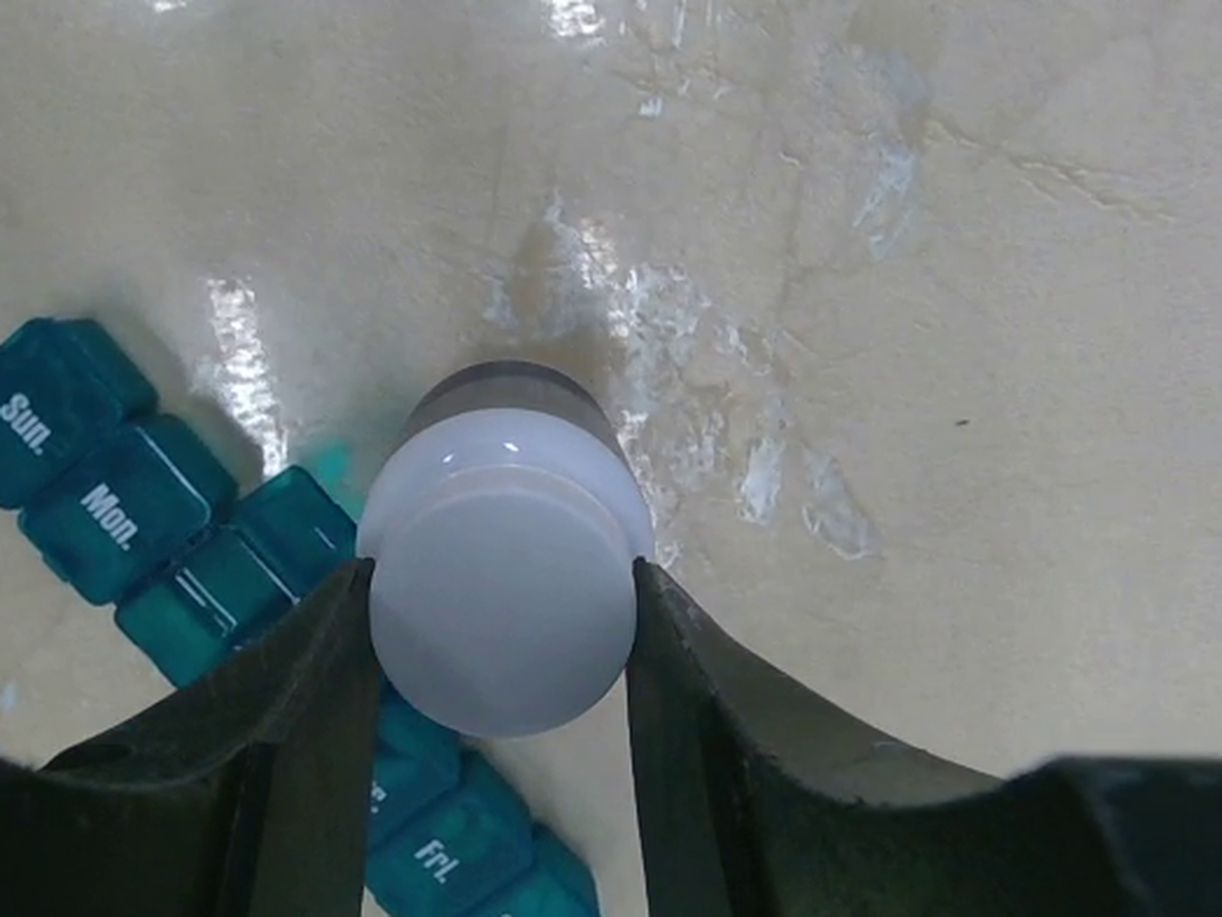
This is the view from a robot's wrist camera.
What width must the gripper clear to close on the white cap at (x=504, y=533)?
Approximately 0.036 m
